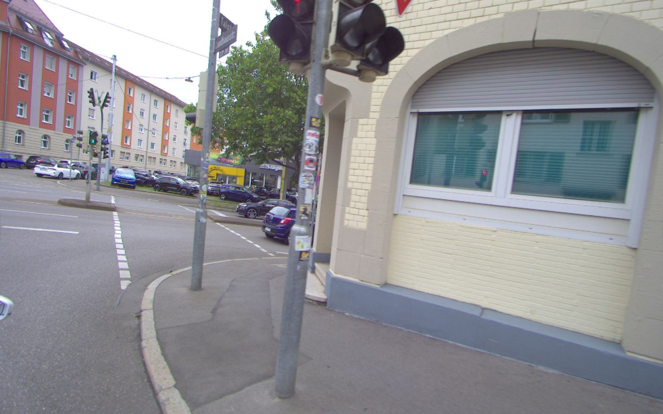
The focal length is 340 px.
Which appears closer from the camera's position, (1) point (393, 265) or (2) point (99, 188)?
(1) point (393, 265)

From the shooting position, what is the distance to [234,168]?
142ft

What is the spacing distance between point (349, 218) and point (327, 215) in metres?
1.51

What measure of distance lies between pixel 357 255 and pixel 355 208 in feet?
1.87

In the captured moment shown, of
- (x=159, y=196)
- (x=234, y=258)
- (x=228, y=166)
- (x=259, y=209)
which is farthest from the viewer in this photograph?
(x=228, y=166)

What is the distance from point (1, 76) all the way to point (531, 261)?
5606 cm

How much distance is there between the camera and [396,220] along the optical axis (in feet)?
13.8

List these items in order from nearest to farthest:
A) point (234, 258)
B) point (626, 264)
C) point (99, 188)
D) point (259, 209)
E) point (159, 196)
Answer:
point (626, 264)
point (234, 258)
point (259, 209)
point (99, 188)
point (159, 196)

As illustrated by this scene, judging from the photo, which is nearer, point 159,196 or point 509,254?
point 509,254

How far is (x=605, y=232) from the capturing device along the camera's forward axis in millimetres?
3188

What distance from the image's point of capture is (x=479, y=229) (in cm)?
373

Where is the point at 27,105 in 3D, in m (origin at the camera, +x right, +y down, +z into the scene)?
(-37.79, -13.23, 42.15)

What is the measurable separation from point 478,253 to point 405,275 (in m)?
0.88

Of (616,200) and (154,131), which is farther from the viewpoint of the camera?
(154,131)

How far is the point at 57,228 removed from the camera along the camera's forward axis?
922 cm

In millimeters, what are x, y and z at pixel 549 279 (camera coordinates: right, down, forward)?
(2160, 610, 3394)

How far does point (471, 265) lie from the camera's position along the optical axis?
3.77 meters

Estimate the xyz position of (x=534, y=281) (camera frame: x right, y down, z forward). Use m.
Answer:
(2.05, 0.63, 3.47)

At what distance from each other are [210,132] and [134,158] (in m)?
67.7

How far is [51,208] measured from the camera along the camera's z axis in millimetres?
12527

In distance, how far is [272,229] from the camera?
1299 cm

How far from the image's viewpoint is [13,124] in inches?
1604

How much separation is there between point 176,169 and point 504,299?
83.0 meters
